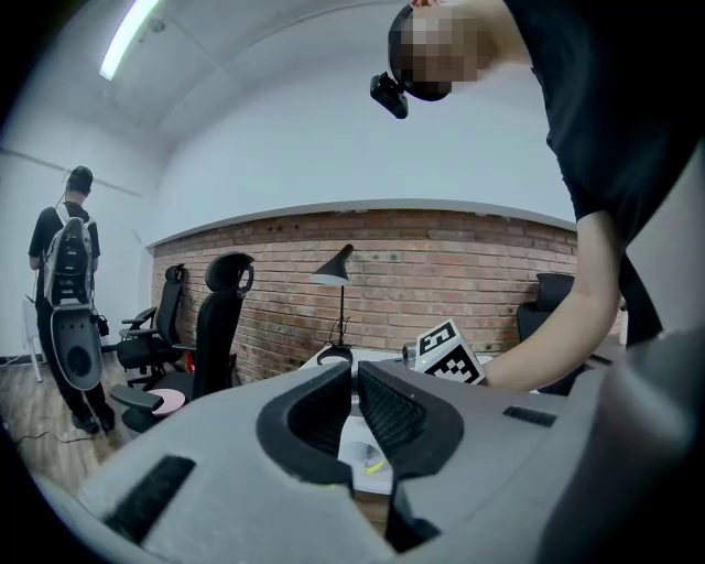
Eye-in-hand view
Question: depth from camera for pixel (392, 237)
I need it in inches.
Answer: Approximately 30.8 inches.

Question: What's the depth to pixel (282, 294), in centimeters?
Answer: It's about 90.6 centimeters away.

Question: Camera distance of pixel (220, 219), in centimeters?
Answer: Depth: 89.0 centimeters.

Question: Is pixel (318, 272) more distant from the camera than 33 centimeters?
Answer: Yes

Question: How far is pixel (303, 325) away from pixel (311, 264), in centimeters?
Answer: That's roughly 33.2 centimeters.

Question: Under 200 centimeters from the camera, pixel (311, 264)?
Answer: Yes

